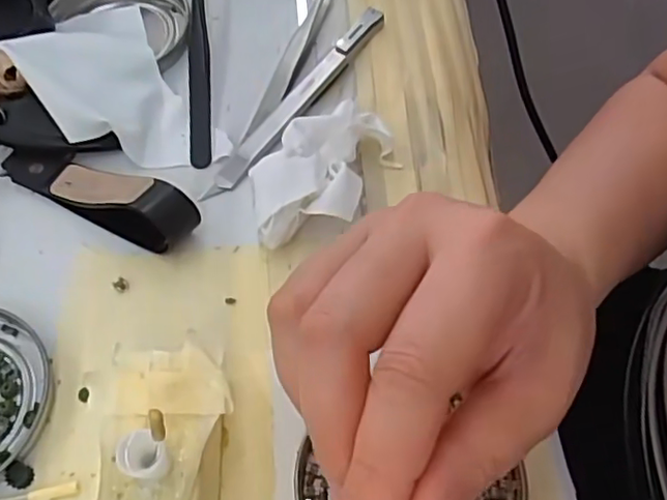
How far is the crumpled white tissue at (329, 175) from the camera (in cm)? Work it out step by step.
Edges: (252, 192), (393, 142)
Physical size ≈ 6.7 cm
Apparent size = sqrt((393 - 252)^2 + (192 - 142)^2) = 150 px
Focal length ≈ 630 px
Distance = focal length * physical size / apparent size = 630 * 6.7 / 150 = 28.1 cm
